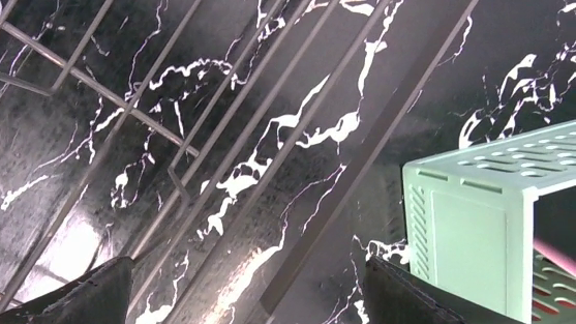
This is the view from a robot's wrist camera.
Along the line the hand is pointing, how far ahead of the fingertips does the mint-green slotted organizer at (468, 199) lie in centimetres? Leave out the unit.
5.6
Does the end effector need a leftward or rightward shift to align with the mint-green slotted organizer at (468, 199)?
right
